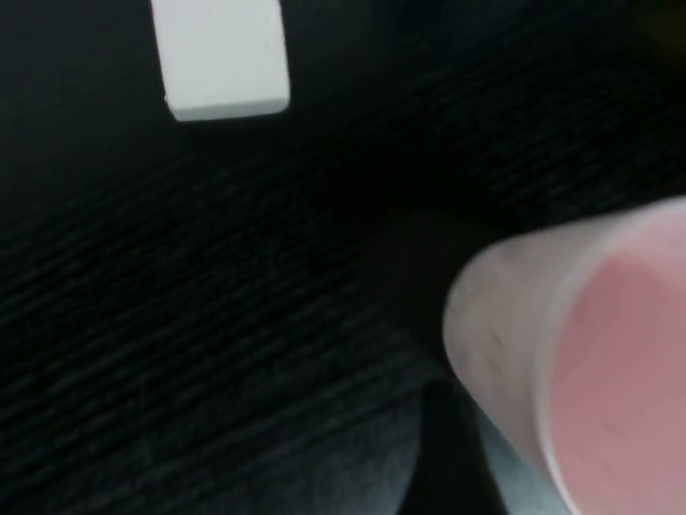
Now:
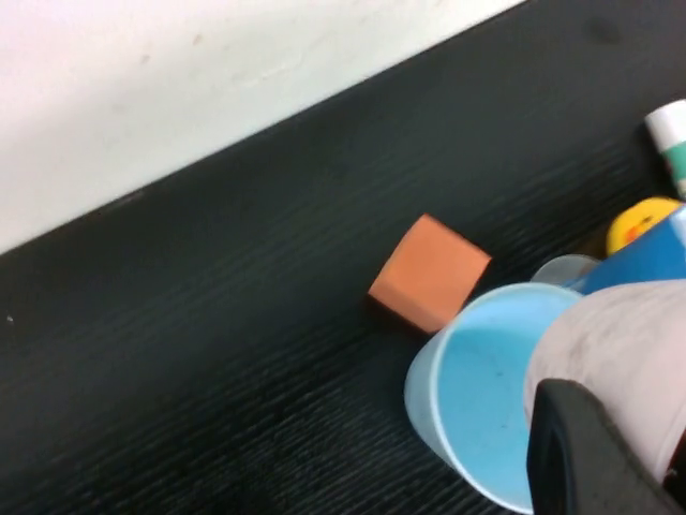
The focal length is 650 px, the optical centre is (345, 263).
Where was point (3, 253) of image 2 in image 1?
out of view
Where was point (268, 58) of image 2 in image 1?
out of view
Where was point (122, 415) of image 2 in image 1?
out of view
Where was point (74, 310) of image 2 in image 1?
out of view
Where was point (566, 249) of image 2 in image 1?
out of view
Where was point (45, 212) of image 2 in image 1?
out of view
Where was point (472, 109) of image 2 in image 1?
out of view
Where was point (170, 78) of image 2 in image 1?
out of view
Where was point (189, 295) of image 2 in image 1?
out of view
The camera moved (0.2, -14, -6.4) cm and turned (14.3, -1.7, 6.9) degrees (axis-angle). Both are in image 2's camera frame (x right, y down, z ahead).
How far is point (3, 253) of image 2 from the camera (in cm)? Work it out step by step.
In image 1: out of view, so can't triangulate
Estimated depth ≈ 32.2 cm
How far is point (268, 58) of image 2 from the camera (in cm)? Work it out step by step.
In image 1: out of view, so can't triangulate
Estimated depth ≈ 30.0 cm
